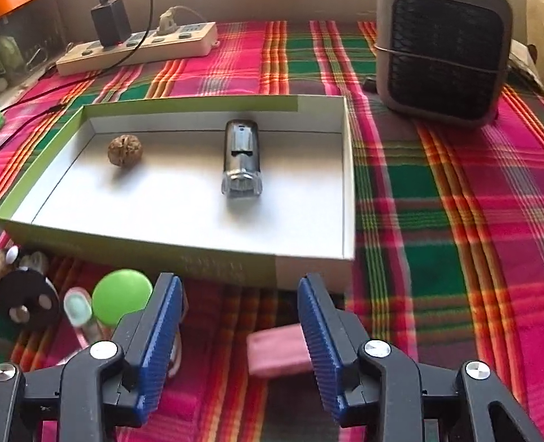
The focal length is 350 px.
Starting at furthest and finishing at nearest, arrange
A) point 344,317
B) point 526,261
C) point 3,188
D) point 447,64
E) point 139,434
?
point 3,188 → point 447,64 → point 526,261 → point 139,434 → point 344,317

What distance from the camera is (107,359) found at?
7.2cm

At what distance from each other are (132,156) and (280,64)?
0.708 ft

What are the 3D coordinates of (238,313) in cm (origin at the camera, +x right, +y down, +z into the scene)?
(-1.7, 5.0, 18.2)

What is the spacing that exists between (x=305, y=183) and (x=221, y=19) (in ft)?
1.434

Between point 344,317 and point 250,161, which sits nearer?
point 344,317

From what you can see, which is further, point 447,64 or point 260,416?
point 447,64

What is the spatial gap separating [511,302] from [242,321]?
159 millimetres

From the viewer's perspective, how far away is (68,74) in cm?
43.3

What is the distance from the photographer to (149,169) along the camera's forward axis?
259 millimetres

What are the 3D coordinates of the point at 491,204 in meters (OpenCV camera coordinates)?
(0.160, -0.009, 0.216)

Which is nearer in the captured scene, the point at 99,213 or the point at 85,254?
the point at 85,254

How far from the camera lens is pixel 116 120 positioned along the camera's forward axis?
0.944 ft

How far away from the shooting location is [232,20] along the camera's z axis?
1.700 feet

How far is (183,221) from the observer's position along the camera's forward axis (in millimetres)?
224

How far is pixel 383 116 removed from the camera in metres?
0.290

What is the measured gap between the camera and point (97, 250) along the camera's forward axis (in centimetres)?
18.7

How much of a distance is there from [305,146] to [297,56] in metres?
0.189

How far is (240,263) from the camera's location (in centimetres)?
17.1

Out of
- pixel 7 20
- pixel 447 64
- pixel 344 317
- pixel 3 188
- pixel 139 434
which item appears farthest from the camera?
pixel 7 20

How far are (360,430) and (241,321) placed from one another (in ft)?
0.276

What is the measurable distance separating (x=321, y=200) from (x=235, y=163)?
61mm

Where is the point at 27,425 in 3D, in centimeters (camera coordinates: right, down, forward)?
(-5.5, 5.0, 5.6)
